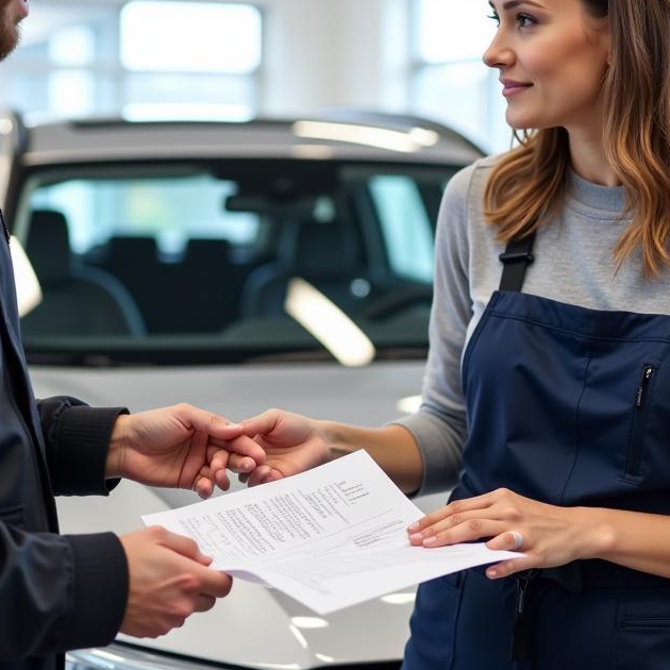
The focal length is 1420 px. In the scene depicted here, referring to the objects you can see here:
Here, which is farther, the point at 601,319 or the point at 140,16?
the point at 140,16

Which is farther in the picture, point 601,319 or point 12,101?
point 12,101

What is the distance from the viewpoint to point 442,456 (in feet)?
6.56

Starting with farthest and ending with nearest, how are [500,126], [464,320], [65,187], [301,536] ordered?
[500,126], [65,187], [464,320], [301,536]

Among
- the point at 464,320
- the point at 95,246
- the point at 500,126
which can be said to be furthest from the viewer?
the point at 500,126

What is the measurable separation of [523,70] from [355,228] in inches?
83.3

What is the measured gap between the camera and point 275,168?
3.46 meters

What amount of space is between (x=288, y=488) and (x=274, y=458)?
23 centimetres

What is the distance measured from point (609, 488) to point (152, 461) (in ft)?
1.87

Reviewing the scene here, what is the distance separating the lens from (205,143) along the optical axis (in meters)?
3.42

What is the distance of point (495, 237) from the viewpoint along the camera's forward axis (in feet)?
6.16

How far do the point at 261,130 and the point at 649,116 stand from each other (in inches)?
74.8

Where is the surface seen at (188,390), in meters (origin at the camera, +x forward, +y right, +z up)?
(2.76, -0.28, -0.11)

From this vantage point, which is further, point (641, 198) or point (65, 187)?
point (65, 187)

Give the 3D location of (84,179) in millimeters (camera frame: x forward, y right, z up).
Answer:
(3269, -583, 362)

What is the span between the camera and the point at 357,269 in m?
3.84

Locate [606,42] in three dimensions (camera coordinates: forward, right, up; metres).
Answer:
(1.78, 0.34, 0.37)

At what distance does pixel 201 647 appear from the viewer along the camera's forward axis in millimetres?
1984

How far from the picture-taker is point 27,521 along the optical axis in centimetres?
138

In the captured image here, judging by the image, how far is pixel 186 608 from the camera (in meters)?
1.38

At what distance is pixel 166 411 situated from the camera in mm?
1804

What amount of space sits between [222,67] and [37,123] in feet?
29.5

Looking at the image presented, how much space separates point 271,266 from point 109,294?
60cm
